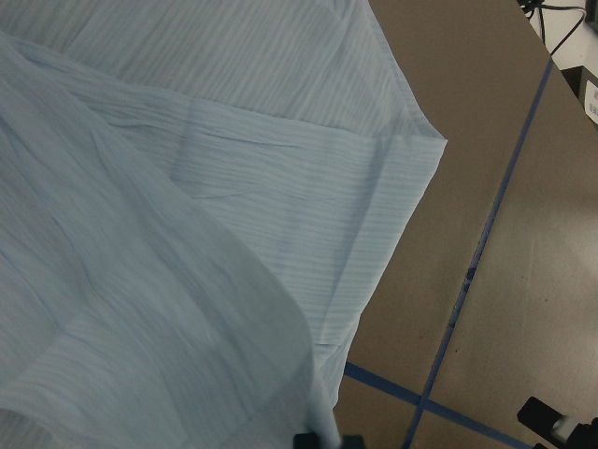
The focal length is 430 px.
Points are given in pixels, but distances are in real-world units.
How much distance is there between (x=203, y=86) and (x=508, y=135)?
0.336m

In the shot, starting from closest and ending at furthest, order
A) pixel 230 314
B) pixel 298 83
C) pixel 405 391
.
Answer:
pixel 230 314
pixel 298 83
pixel 405 391

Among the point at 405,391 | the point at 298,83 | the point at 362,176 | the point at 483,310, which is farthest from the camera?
the point at 483,310

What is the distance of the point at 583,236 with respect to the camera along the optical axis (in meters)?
0.564

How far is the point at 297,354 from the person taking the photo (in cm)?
19.2

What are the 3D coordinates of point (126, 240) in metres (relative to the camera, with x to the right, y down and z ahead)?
(-0.090, 0.007, 0.227)

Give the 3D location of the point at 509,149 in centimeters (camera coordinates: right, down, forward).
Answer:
(22.1, -8.2, 45.6)

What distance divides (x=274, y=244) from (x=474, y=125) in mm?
247

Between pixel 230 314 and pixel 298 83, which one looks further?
pixel 298 83

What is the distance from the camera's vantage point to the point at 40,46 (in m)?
0.213

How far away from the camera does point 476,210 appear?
0.430 metres

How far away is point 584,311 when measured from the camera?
57.9 cm

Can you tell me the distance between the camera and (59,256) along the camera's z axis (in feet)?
0.722

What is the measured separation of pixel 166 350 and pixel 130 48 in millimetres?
164

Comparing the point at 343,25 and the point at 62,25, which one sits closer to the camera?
the point at 62,25

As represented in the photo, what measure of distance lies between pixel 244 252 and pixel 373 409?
217 millimetres

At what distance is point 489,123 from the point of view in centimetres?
43.2

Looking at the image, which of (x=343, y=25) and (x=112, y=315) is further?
(x=343, y=25)

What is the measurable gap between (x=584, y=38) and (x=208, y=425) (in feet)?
2.793

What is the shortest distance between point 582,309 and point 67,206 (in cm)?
62.1

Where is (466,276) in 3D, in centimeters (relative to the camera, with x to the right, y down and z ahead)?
(16.4, 4.8, 42.6)

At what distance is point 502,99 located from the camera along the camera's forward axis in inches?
17.44

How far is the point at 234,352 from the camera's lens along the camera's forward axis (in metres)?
0.205
